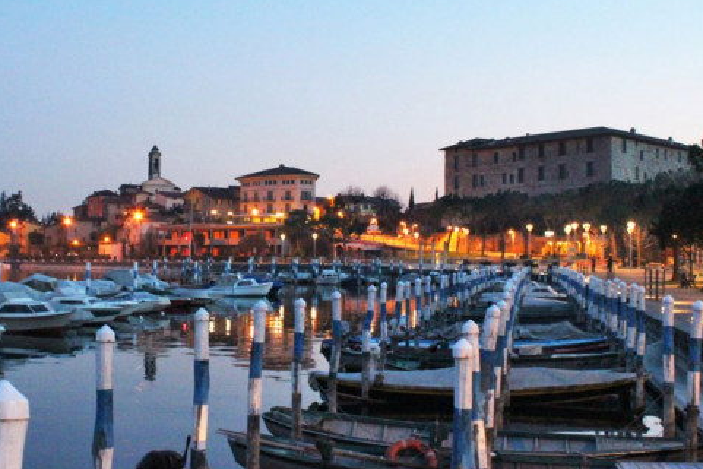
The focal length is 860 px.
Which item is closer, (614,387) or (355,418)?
(355,418)

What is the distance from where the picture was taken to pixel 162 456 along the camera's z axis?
14.5m

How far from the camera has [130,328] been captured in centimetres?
5043

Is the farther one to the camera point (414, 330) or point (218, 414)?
point (414, 330)

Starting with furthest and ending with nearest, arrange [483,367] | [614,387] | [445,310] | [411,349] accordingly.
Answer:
[445,310], [411,349], [614,387], [483,367]

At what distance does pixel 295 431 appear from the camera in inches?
715

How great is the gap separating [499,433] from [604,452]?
6.41 ft

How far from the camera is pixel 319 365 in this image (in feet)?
121

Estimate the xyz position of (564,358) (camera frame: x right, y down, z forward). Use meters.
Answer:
(7.03, 4.11, 29.52)

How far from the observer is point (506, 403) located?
24.2 m

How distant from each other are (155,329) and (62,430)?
2841 cm

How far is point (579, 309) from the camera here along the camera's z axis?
4876 cm

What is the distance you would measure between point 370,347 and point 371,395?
156 centimetres

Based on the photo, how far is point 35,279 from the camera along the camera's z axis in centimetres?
6195

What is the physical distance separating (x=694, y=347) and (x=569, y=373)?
768 centimetres

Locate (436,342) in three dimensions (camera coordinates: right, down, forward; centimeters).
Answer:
(321, 415, 3372)

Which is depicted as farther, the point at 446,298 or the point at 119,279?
the point at 119,279

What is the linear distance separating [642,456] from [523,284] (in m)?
50.6

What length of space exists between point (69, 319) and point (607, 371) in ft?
95.1

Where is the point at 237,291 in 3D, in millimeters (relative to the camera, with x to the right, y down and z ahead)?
(-9991, 4989, 75031)

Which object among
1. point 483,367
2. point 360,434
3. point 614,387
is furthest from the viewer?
point 614,387

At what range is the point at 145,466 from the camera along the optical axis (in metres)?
14.5

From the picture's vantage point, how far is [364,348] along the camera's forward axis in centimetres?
2602
